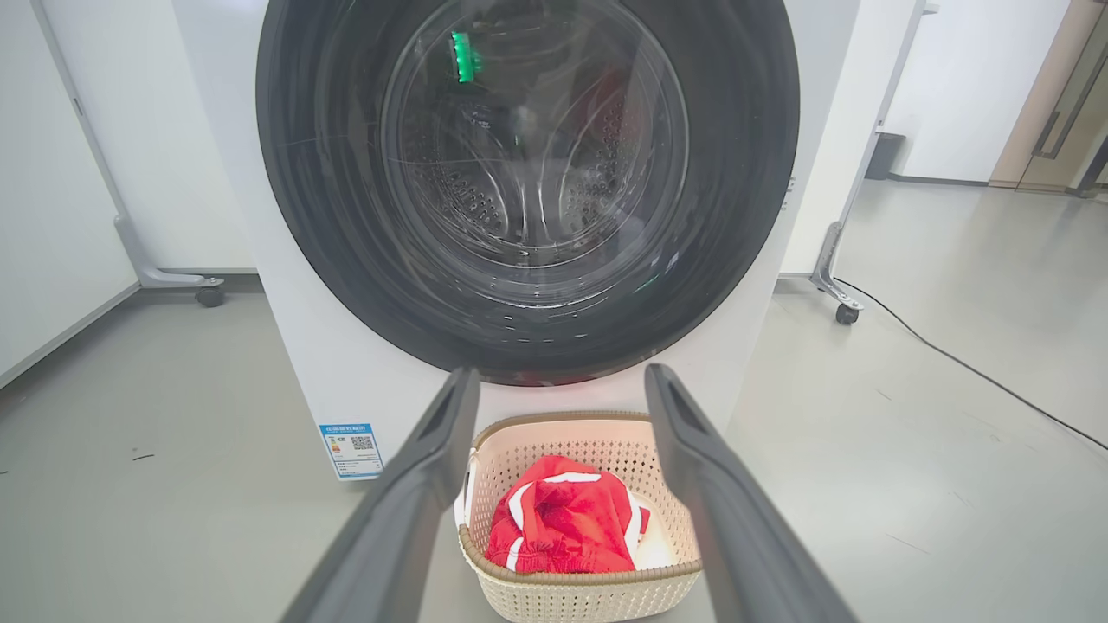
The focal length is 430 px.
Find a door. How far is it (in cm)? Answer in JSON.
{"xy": [529, 189], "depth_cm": 45.3}
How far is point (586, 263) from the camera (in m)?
0.49
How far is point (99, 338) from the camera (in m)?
0.87
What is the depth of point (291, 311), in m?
0.45
